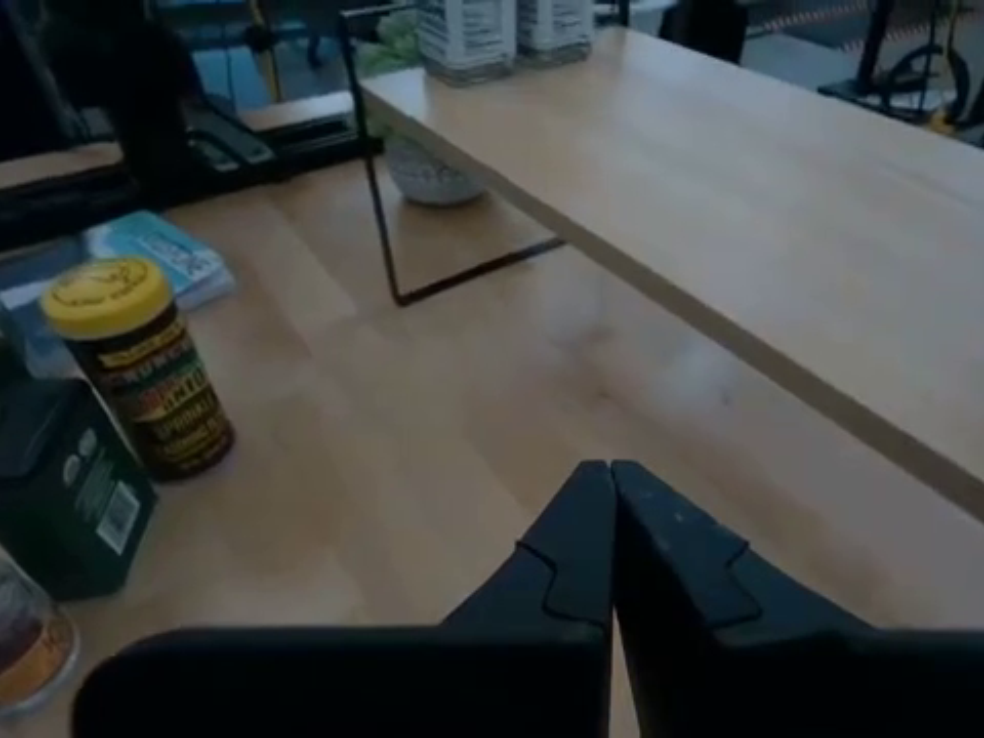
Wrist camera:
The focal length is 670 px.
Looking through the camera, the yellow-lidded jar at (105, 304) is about 0.276 m away.
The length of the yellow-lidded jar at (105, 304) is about 0.113 m.
